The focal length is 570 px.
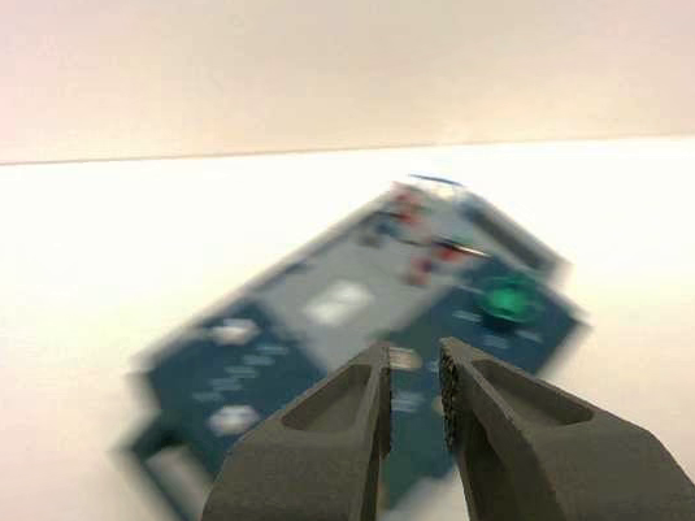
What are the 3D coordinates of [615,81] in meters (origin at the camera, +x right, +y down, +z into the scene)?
(0.340, -0.228, 0.697)

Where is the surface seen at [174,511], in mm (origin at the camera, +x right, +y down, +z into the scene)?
(-115, 168, 380)

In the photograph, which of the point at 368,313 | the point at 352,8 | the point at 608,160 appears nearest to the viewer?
the point at 368,313

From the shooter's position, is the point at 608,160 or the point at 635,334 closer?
the point at 635,334

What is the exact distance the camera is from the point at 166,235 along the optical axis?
0.609 meters

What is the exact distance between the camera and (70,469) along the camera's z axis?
0.459 m

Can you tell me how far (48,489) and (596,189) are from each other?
0.680m

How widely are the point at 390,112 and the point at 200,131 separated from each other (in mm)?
222

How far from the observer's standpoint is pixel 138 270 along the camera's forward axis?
1.901 ft

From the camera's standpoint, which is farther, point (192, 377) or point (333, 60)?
point (333, 60)

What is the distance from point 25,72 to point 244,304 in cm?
33.0

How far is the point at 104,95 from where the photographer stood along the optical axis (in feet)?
1.956

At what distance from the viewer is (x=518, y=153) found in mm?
745

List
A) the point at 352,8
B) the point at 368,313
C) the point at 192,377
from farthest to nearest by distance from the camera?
the point at 352,8 > the point at 368,313 > the point at 192,377

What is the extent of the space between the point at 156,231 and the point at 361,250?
238 millimetres

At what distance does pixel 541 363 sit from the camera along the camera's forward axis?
459mm

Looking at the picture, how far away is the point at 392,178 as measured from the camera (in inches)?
27.35

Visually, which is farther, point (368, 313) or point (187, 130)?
point (187, 130)

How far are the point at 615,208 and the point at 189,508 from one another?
1.962ft

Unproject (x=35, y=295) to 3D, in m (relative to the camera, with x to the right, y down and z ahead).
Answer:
(-0.297, 0.034, 0.553)

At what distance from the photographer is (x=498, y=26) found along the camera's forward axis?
0.604 m

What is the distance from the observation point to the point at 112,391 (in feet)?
1.644

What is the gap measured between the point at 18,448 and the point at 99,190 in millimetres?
288
